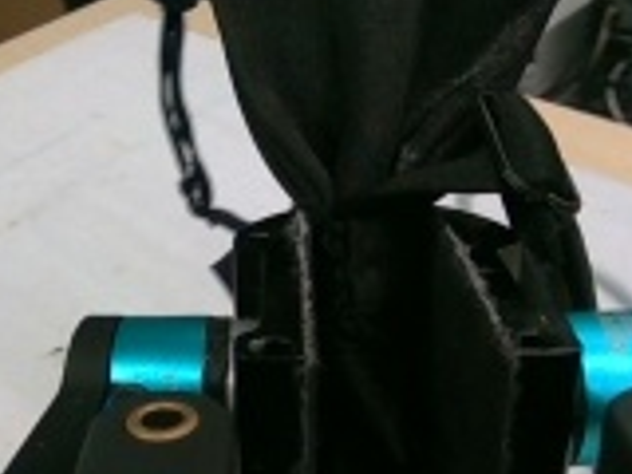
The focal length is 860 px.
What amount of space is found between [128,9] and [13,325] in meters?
0.40

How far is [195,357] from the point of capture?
8.2cm

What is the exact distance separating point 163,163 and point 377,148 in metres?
0.40

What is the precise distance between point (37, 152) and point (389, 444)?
1.527 feet

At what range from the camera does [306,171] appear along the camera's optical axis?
101 millimetres

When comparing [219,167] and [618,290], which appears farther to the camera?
[219,167]

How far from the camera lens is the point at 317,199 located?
0.10m

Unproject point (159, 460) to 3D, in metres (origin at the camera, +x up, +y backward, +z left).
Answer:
(-0.016, -0.063, 0.012)

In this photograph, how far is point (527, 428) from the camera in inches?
3.04

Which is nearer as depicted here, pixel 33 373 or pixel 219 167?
pixel 33 373

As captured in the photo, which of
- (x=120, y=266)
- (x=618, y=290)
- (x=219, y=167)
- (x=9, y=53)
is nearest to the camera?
(x=618, y=290)

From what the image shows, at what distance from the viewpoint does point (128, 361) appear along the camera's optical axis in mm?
82

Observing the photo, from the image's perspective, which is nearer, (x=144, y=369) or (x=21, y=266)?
(x=144, y=369)

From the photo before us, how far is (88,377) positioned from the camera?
8.1 cm

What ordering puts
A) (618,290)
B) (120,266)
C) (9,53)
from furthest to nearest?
(9,53) > (120,266) > (618,290)

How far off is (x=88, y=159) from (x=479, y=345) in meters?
0.45

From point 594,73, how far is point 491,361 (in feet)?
5.65

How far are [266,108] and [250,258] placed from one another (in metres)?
0.02

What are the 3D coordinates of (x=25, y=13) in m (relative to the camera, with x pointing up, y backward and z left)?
(0.534, -2.034, 0.697)

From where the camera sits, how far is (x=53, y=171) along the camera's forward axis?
497 mm

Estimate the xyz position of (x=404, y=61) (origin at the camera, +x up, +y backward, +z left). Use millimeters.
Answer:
(20, -100, -10)

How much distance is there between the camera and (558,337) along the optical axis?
79mm

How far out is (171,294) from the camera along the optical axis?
39.2cm
